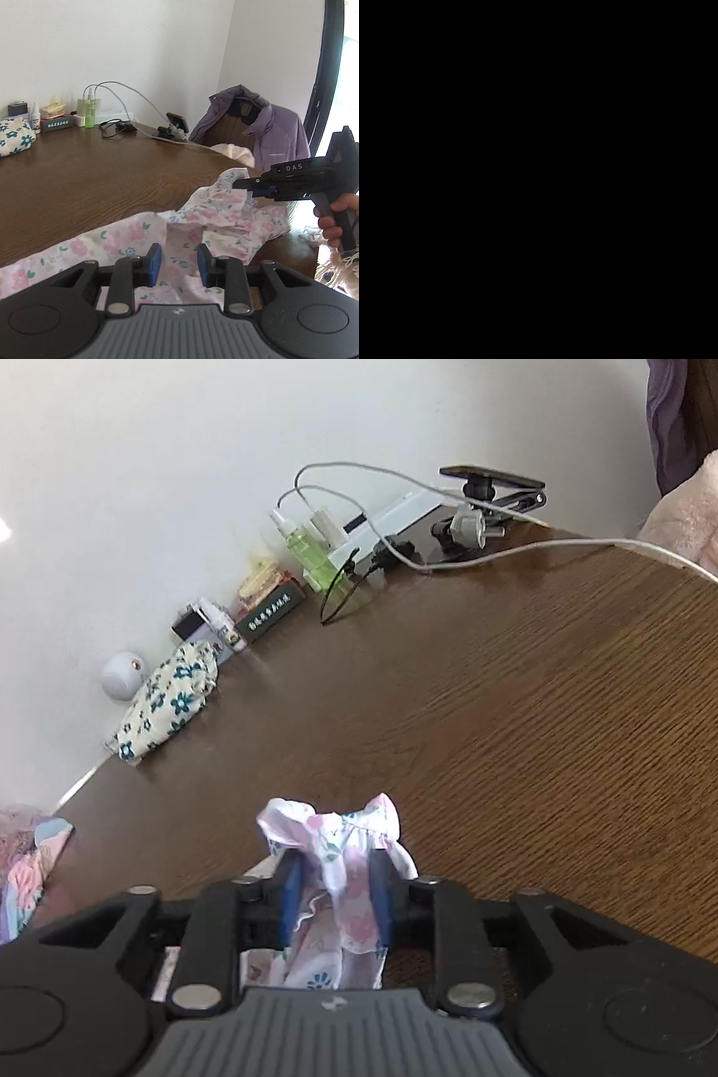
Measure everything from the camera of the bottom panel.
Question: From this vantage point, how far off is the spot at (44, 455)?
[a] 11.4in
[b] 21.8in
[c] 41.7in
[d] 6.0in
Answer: b

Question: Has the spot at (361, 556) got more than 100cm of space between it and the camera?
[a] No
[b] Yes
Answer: a

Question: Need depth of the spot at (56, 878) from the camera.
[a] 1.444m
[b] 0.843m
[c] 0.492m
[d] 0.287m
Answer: c

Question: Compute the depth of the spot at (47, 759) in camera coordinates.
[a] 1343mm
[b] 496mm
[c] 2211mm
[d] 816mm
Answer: d

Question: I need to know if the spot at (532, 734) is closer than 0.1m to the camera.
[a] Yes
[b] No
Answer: b

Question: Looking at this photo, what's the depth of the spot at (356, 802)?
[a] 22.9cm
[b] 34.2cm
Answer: a

